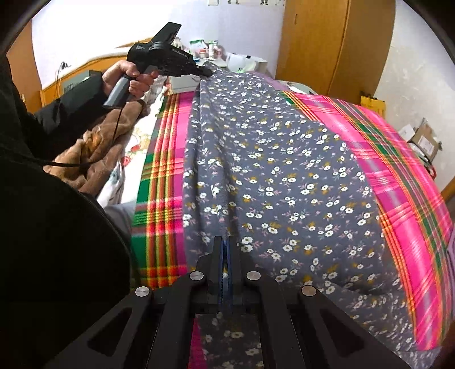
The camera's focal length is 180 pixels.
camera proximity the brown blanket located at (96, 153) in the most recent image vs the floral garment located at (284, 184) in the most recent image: The floral garment.
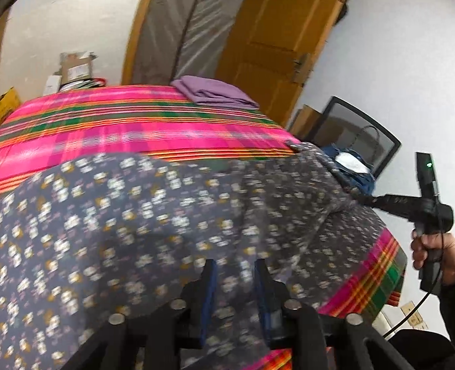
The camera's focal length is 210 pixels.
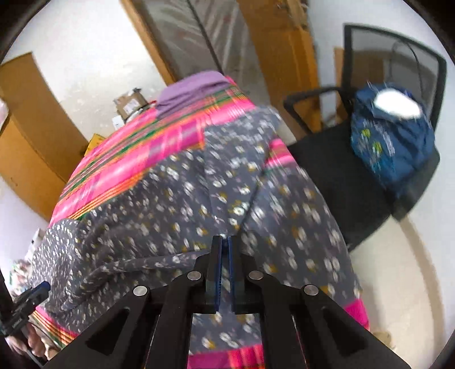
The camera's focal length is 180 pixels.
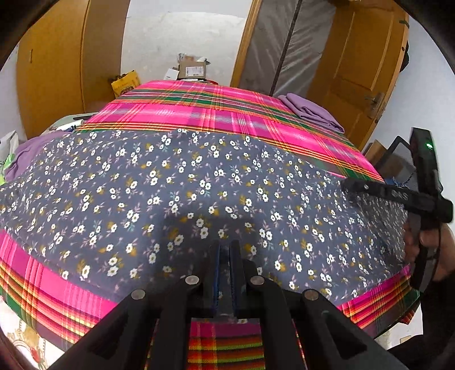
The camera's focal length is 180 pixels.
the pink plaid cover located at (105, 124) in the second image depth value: 309 mm.
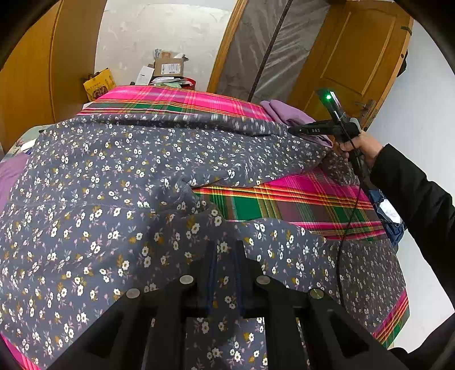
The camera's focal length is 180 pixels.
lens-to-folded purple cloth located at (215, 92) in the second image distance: 538 mm.
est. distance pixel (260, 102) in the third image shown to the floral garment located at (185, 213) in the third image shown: 1936 mm.
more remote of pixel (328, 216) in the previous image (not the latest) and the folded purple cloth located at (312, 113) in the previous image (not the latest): The folded purple cloth located at (312, 113) in the previous image (not the latest).
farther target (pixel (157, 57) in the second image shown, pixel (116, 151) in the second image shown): Pixel (157, 57) in the second image shown.
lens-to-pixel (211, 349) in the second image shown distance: 105 mm.
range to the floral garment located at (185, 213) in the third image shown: 180 mm.
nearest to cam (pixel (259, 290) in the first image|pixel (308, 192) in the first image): Pixel (259, 290) in the first image.
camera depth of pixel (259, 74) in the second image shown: 1135 mm.
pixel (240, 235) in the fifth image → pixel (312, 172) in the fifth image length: 263 mm.
